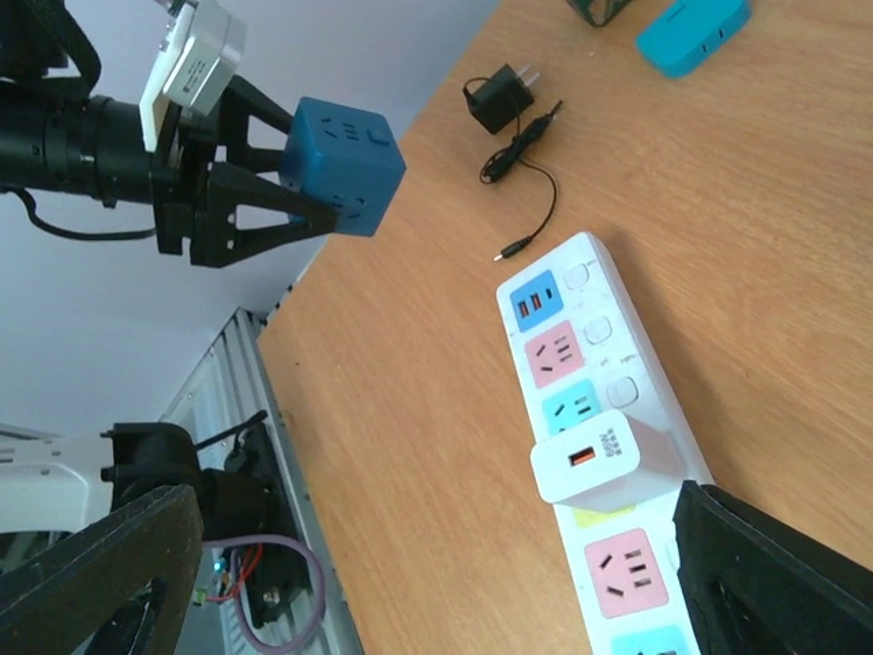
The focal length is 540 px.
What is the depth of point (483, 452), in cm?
37.2
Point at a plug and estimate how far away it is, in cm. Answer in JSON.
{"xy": [505, 96], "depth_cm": 46.6}
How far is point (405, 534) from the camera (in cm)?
39.2
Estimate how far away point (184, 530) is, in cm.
8.9
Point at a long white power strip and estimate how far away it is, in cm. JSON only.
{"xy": [583, 355], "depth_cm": 31.1}
